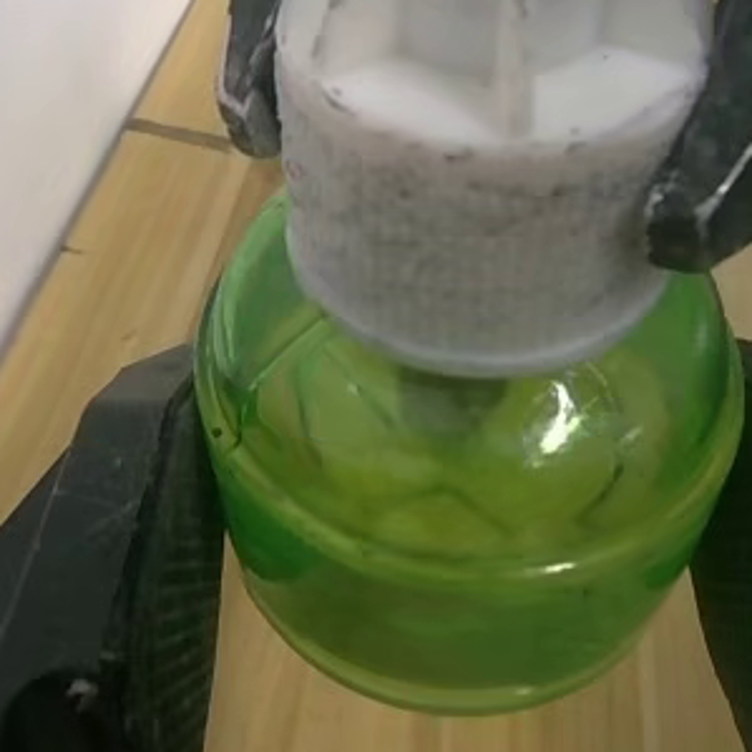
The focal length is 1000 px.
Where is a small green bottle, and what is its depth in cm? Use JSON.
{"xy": [458, 541], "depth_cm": 6.5}
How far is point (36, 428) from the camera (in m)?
0.291
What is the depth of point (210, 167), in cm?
38.4
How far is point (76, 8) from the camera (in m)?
0.363
